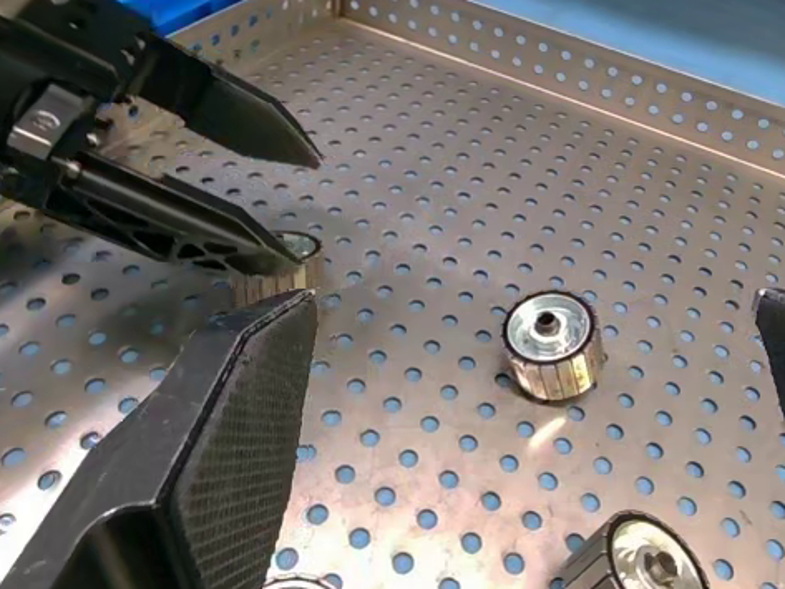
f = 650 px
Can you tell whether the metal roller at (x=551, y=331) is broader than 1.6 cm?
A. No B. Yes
B.
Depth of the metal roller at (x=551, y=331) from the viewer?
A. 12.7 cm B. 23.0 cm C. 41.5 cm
B.
